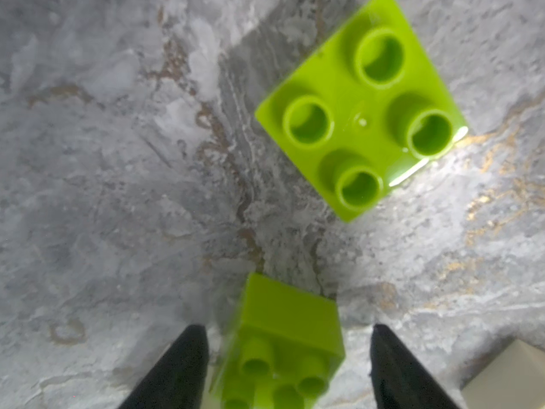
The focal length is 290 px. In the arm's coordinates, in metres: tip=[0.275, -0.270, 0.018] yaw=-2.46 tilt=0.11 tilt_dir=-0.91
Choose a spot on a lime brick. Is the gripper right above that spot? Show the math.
Lime brick: at (289, 311)
Spot straight below the gripper: (290, 347)
Error right in the image ≈ 0.000 m
Error up in the image ≈ 0.018 m
Image right, in the arm's axes = (cos(yaw), sin(yaw)) = (cos(-2.46), sin(-2.46)) = (-0.777, -0.630)
Image up, in the arm's axes = (-sin(yaw), cos(yaw)) = (0.630, -0.777)
Move = error right × image right + error up × image up = 0.000 × (-0.777, -0.630) + 0.018 × (0.630, -0.777) = (0.011, -0.014) m
Target = tip + move = (0.275, -0.270) + (0.011, -0.014) = (0.286, -0.284) m
Distance to move = √(0.011² + (-0.014)²) = 0.018 m
Lined up (within 0.02 m)? 0.018 < 0.02, so yes
